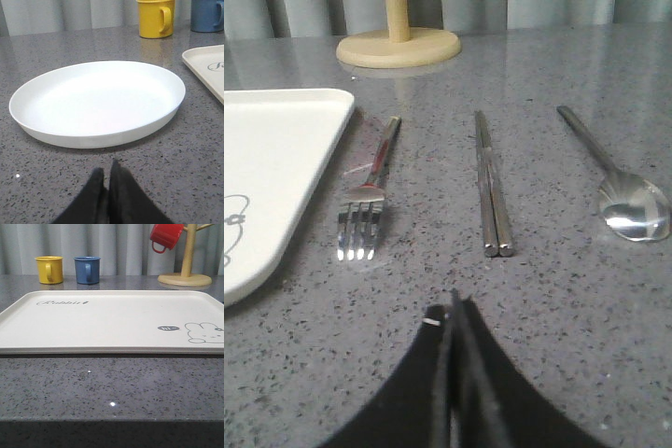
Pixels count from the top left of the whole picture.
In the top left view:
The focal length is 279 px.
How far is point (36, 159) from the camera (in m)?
0.237
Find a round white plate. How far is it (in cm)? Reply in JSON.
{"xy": [97, 103], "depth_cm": 32.0}
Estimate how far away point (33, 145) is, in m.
0.256
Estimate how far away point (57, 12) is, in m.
0.657
